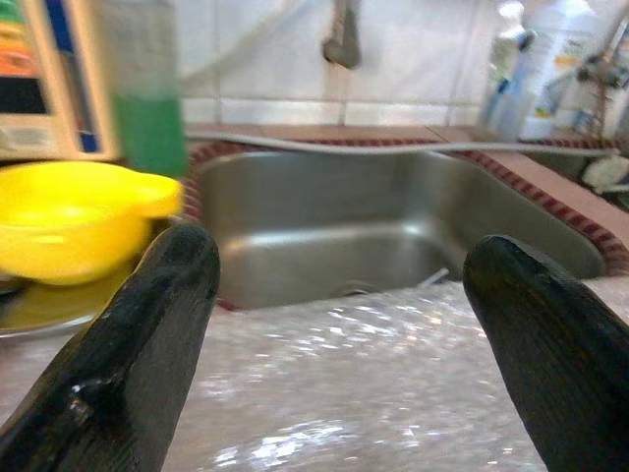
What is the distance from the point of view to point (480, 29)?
1.995 ft

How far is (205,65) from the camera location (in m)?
0.525

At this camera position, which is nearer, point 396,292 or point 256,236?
point 396,292

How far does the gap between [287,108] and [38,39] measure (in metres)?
0.326

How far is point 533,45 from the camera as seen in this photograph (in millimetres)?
595

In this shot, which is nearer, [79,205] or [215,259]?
[215,259]

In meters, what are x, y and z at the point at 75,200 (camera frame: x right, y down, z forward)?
(-0.180, -0.026, 0.294)

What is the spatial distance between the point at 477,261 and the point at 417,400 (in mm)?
122

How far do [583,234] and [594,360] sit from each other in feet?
1.413

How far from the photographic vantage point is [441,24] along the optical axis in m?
0.587

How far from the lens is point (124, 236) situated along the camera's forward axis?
0.828ft

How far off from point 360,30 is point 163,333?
585 millimetres

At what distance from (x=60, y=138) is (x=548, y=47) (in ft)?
2.111

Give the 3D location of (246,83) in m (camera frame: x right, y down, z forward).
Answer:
(-0.098, -0.212, 0.553)

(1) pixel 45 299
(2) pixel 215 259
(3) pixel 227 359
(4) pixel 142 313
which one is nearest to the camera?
(4) pixel 142 313

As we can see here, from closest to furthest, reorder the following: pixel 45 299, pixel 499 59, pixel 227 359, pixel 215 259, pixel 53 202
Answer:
1. pixel 215 259
2. pixel 227 359
3. pixel 45 299
4. pixel 53 202
5. pixel 499 59

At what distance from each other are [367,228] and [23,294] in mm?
466

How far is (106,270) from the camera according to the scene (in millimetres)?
254

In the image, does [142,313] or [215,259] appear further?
[215,259]

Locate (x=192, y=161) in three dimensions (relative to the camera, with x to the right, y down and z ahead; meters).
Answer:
(-0.145, -0.086, 0.464)

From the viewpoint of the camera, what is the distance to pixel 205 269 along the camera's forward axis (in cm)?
8.8

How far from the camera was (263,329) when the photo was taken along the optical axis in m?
0.225

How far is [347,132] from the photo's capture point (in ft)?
1.980
